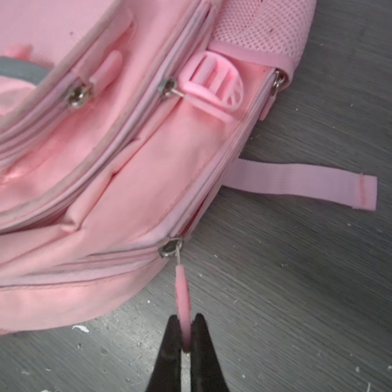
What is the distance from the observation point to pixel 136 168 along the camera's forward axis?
0.320ft

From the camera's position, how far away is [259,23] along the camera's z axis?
0.13 metres

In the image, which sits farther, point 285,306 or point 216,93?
point 285,306

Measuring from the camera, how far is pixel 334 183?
187 millimetres

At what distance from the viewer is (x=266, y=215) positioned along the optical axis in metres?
0.19

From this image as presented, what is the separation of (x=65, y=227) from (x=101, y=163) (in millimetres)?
29

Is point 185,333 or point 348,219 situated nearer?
point 185,333

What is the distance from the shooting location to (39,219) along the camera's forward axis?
93 mm

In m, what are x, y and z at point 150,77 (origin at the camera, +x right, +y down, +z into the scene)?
(-0.020, -0.049, 0.098)

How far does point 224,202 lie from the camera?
195 millimetres

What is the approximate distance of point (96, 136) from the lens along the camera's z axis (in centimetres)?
9.4

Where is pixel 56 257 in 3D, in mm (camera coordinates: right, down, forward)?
(-57, 23, 89)

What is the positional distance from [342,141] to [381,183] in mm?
43

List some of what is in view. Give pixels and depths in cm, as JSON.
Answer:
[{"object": "pink student bag", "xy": [47, 176], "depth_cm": 9.3}, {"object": "grey table", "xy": [381, 290], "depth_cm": 17.2}]

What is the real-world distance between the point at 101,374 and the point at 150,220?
0.17 meters

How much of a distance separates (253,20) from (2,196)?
15.2cm

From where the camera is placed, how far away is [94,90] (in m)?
0.09

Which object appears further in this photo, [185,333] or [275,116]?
[275,116]
